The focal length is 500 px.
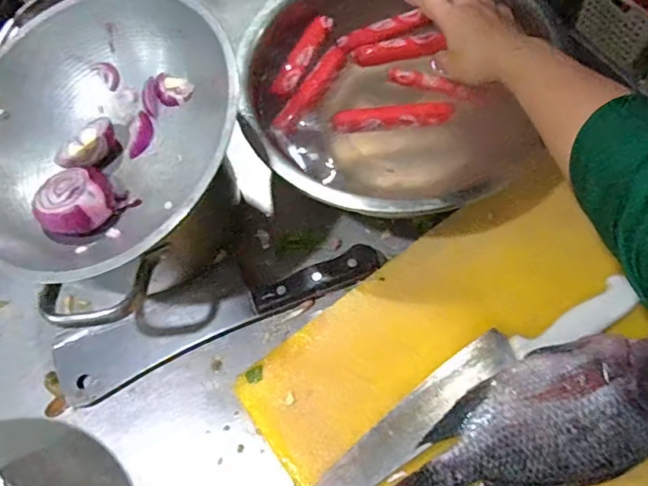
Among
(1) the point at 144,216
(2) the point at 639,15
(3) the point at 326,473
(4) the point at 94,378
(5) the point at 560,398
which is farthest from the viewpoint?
(2) the point at 639,15

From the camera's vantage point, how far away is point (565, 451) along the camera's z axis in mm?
374

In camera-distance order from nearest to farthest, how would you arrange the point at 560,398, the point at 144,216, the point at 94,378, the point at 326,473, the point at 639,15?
the point at 560,398 < the point at 326,473 < the point at 144,216 < the point at 94,378 < the point at 639,15

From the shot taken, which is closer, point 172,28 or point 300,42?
point 172,28

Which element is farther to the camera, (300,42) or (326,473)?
(300,42)

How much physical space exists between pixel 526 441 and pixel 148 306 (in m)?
0.39

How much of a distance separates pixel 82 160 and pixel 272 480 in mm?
335

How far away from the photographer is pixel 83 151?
0.48 meters

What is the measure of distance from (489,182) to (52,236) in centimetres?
40.9

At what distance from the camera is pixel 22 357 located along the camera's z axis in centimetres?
54.6

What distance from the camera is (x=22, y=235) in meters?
0.46

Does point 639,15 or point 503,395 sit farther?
point 639,15

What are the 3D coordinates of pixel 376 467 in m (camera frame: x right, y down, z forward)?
(0.045, 0.189, 0.415)

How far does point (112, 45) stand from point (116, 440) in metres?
0.37

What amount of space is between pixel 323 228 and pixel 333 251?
1.20 inches

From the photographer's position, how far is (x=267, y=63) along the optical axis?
536 millimetres

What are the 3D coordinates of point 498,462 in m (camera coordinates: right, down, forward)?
(0.140, 0.177, 0.386)

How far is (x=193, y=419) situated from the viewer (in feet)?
1.61

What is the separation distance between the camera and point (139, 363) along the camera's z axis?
1.691 feet

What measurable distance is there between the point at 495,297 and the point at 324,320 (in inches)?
6.42

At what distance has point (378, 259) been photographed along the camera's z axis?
0.51 m

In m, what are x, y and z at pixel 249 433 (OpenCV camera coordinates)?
(-0.068, 0.179, 0.475)

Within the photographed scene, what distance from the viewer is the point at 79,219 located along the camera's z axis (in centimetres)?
45.2
